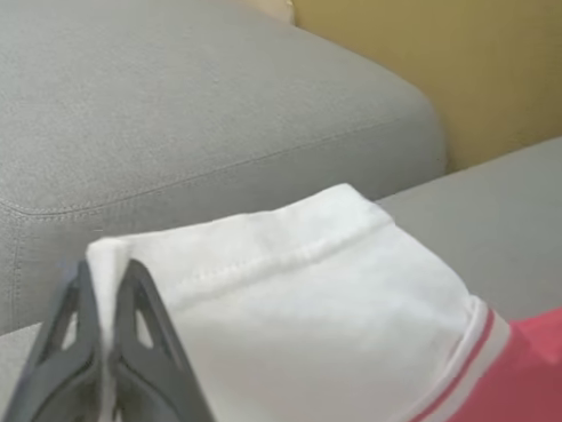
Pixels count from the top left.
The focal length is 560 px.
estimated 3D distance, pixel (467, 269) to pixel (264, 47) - 0.451 meters
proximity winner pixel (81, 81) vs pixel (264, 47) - pixel (81, 81)
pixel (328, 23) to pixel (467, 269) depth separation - 0.507 meters
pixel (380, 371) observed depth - 0.155 meters
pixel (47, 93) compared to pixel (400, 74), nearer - pixel (47, 93)
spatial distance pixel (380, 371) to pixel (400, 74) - 0.710 meters
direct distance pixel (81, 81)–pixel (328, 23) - 0.436 meters
